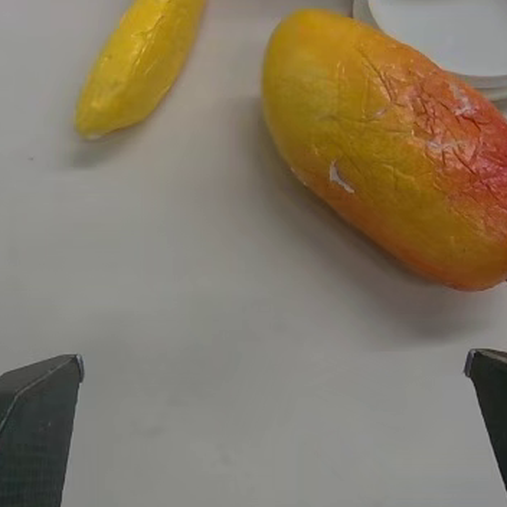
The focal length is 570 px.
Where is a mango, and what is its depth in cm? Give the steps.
Pixel: (392, 140)
Endpoints: (348, 220), (454, 77)
Apparent span = √((454 - 348)² + (220 - 77)²) = 178 px
True span ≈ 5.2 cm
Distance from the camera = focal length · true span / apparent span = 570 · 5.2 / 178 = 16.7 cm
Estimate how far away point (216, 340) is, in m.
0.18
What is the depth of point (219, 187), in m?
0.21
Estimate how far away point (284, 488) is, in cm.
16.6
